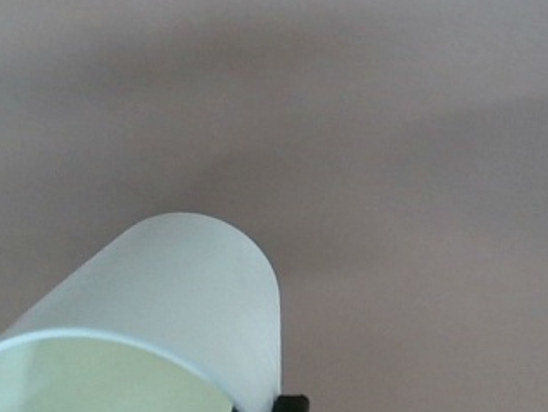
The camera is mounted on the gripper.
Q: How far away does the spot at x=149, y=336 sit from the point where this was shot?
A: 13.9 centimeters
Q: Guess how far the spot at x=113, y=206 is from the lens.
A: 34.3 centimeters
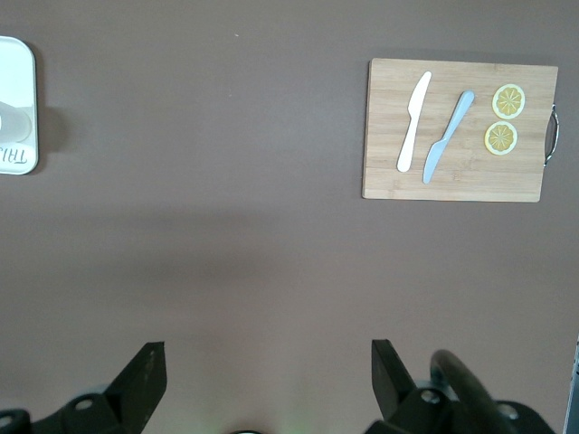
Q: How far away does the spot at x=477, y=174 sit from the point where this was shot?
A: 63.1 centimeters
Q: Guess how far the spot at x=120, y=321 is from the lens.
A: 65.3 centimeters
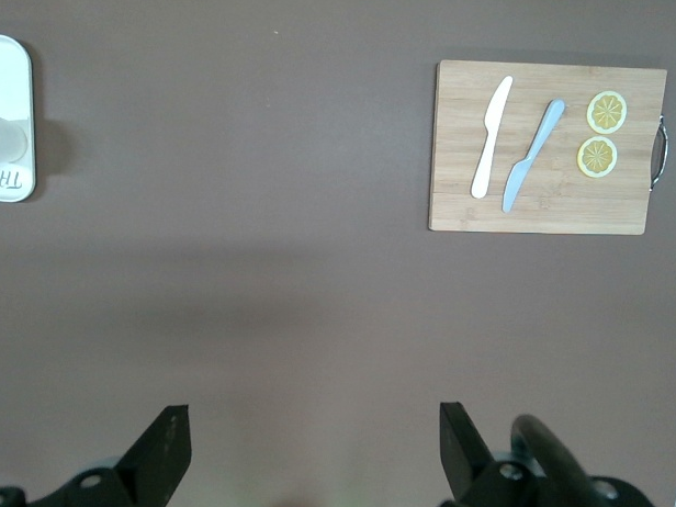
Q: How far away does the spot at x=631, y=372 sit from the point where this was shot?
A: 68.3 centimeters
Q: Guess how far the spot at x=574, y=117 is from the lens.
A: 60.7 centimeters
